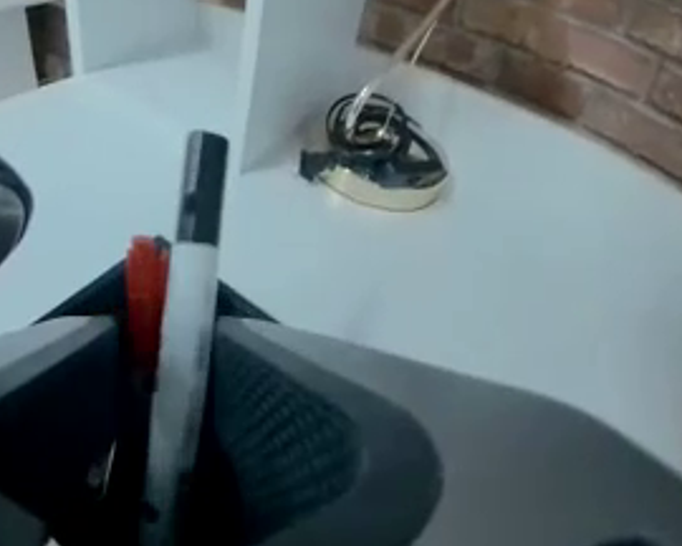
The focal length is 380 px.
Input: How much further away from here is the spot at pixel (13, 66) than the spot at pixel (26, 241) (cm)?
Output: 42.3 centimeters
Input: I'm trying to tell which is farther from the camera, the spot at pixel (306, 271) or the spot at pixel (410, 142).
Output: the spot at pixel (410, 142)
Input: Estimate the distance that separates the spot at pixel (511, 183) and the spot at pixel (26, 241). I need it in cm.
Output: 52.0 centimeters
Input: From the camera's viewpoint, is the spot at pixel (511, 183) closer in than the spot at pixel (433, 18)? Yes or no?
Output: no
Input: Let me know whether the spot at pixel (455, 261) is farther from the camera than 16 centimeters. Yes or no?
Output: yes
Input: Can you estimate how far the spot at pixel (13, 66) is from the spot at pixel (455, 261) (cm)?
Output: 113.7 centimeters
